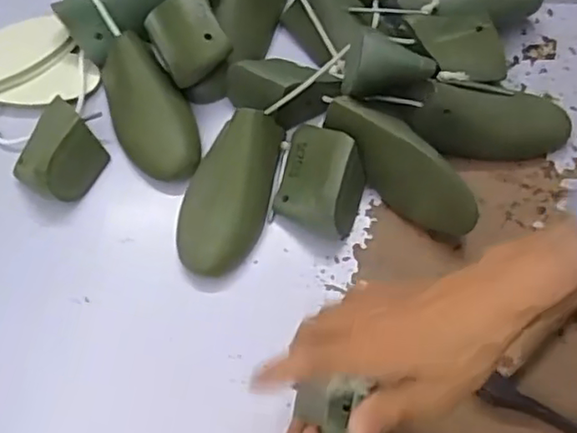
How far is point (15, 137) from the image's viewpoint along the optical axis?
639 millimetres

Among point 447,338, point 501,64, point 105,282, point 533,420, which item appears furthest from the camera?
point 501,64

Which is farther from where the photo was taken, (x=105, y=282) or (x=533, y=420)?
(x=105, y=282)

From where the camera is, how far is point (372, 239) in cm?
59.2

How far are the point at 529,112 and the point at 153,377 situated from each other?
429 mm

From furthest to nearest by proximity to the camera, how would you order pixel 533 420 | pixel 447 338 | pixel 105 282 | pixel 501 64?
1. pixel 501 64
2. pixel 105 282
3. pixel 533 420
4. pixel 447 338

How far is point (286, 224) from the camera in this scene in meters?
0.59

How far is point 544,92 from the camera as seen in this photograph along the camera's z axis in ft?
2.16

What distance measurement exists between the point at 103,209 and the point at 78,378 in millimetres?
163

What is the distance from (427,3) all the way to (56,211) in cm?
43.0

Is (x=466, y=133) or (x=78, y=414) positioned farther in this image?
(x=466, y=133)

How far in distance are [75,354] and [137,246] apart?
11.1 cm

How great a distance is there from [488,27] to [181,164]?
13.37 inches

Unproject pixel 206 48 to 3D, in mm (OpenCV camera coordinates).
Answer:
(-84, -172, 611)

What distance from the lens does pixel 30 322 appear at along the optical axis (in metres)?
0.56

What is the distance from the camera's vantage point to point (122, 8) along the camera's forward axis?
639mm

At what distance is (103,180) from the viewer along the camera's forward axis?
0.62 m

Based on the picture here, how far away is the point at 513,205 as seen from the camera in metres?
0.60

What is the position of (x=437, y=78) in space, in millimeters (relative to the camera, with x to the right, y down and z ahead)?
(143, -133, 590)

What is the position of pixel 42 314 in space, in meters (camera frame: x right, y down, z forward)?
(-0.222, 0.087, 0.557)

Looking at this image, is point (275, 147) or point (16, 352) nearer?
point (16, 352)

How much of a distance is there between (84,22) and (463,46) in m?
0.40

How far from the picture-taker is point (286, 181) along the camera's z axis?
588mm
